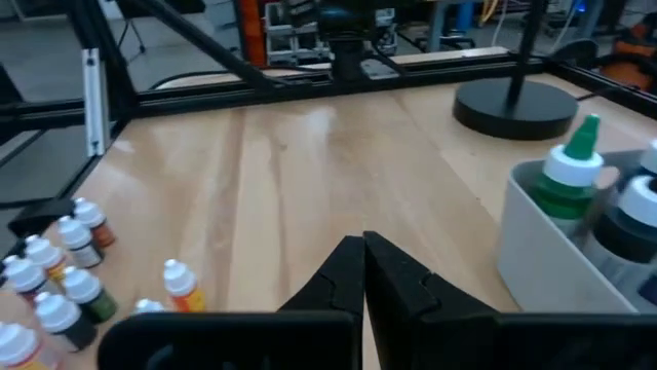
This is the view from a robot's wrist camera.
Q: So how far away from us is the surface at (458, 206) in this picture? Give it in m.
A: 0.317 m.
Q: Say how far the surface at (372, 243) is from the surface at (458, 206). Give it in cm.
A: 24.8 cm.
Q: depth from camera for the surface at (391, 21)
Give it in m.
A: 1.974 m.
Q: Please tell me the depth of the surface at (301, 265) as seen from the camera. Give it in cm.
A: 26.9 cm.
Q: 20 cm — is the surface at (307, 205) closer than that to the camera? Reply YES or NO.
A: NO.
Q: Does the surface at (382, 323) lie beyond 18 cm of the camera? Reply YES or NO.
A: NO.
